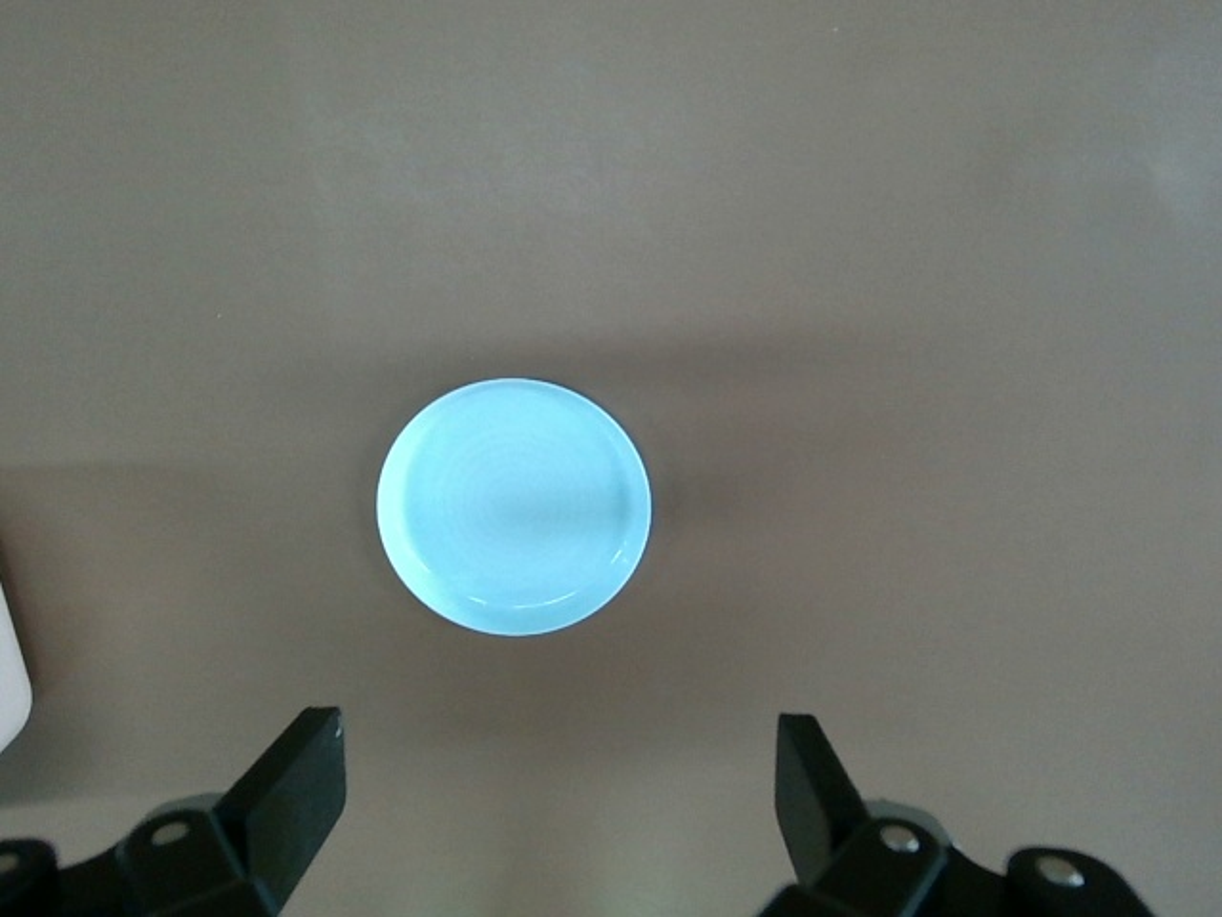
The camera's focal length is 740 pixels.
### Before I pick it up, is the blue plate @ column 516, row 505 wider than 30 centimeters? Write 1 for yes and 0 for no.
0

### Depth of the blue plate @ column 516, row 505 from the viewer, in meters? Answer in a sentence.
Relative to the camera, the blue plate @ column 516, row 505 sits at a depth of 0.520 meters.

